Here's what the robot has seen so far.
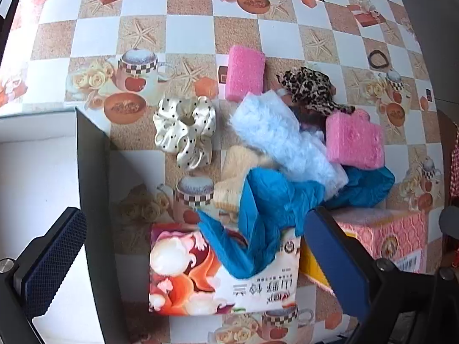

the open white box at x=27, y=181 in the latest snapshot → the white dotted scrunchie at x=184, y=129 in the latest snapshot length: 0.21 m
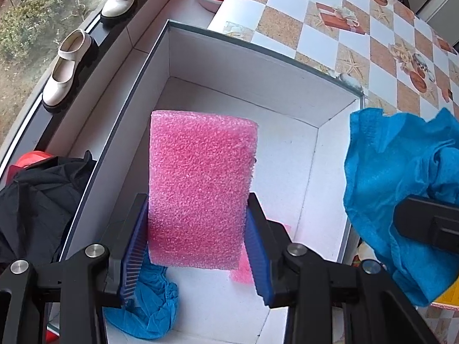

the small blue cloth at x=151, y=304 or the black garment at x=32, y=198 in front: the small blue cloth
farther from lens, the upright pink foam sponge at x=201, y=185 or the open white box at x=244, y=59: the open white box
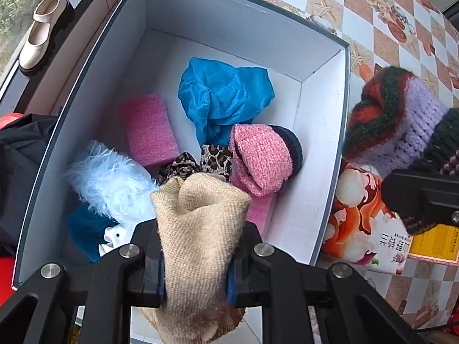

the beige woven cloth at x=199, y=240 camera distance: 0.08 m
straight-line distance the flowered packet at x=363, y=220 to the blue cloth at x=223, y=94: 0.18 m
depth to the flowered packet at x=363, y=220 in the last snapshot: 0.20 m
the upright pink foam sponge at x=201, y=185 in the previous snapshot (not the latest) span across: 0.04 m
